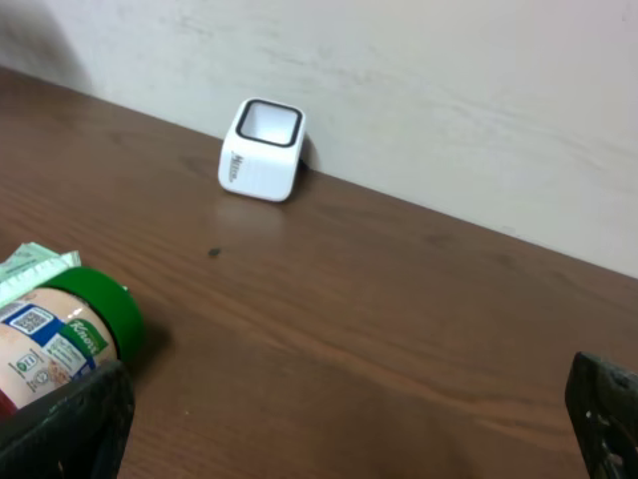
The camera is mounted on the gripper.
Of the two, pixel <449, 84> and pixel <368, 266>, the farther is pixel <449, 84>.
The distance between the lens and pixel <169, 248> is forty centimetres.
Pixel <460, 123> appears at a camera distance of fifty-four centimetres.
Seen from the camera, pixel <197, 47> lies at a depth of sixty centimetres.
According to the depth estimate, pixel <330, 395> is thirty centimetres from the camera.
